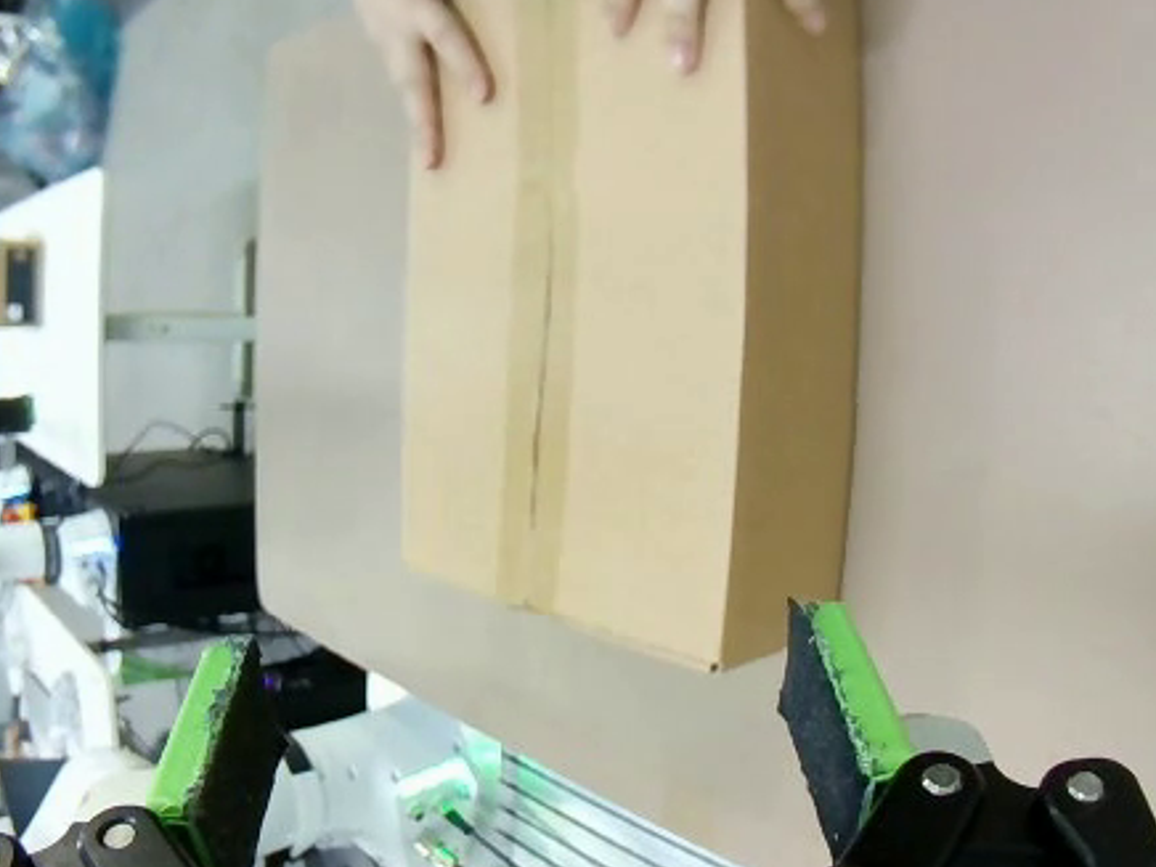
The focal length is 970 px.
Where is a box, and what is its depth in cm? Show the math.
Position in the image: (635, 231)
Edges: (624, 643), (639, 23)
Size in pixels = √((639 - 624)² + (643 - 23)²) = 620 px
Physical size ≈ 29.4 cm
Distance = focal length · physical size / size in pixels = 970 · 29.4 / 620 = 46.0 cm
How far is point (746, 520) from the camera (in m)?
0.412
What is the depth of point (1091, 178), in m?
0.361
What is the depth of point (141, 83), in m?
3.555
